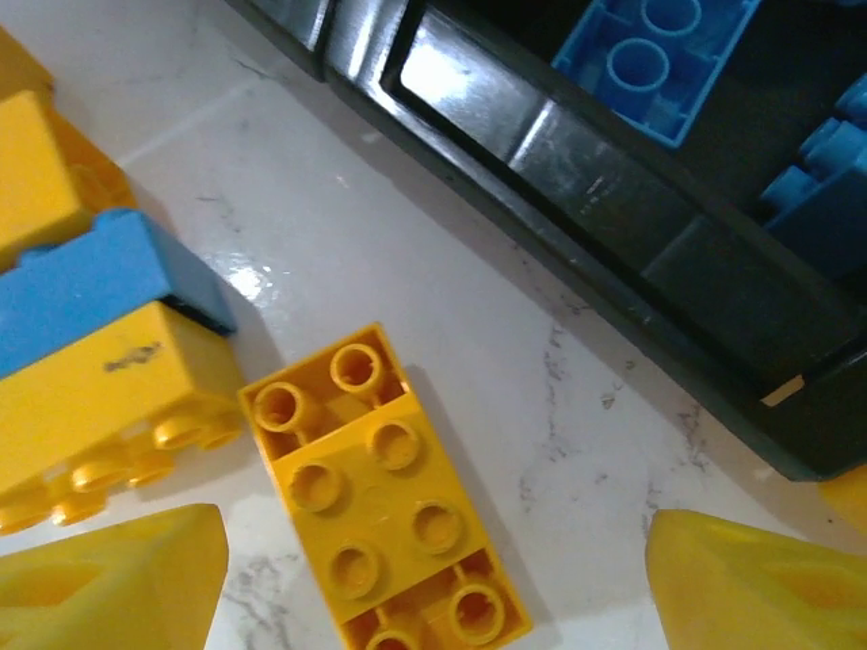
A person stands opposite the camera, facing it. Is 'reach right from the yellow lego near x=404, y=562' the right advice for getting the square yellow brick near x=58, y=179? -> yes
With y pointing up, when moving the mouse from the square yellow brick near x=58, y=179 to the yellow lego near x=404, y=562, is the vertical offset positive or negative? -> negative
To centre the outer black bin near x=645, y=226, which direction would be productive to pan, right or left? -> right
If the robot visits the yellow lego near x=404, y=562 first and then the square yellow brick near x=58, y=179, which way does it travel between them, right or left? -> left
